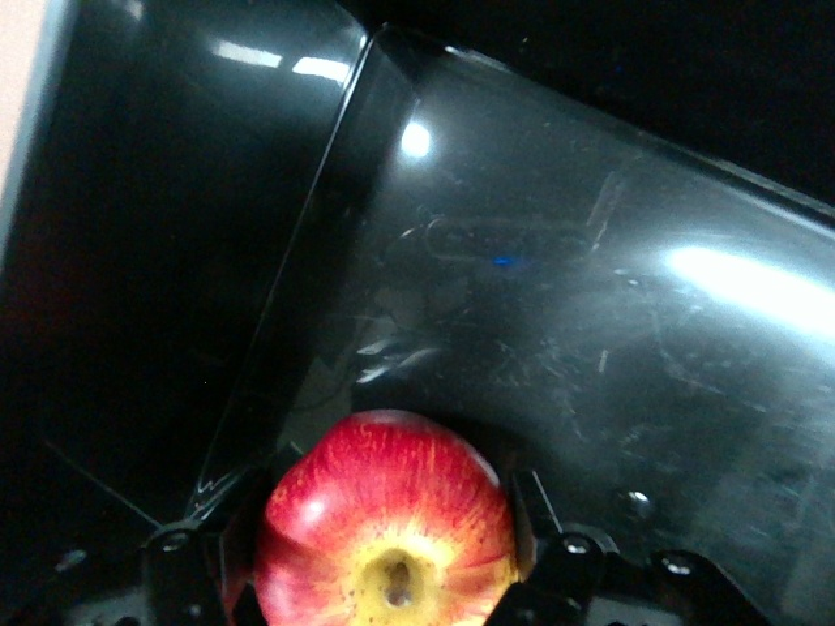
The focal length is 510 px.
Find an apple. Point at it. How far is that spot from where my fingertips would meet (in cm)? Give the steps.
Where the fingertips would meet: at (389, 509), depth ≈ 16.4 cm
Apple: at (386, 527), depth ≈ 11.9 cm
Forward = object depth - fingertip depth = 11.9 - 16.4 = -4.5 cm
Right of the fingertips ≈ 0.2 cm
Down from the fingertips ≈ -1.3 cm
Straight-line distance = sqrt(forward^2 + right^2 + down^2) = sqrt((-4.5)^2 + 0.2^2 + (-1.3)^2) = 4.7 cm
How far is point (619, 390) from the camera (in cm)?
16.9
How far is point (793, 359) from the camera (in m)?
0.156
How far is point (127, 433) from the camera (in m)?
0.150
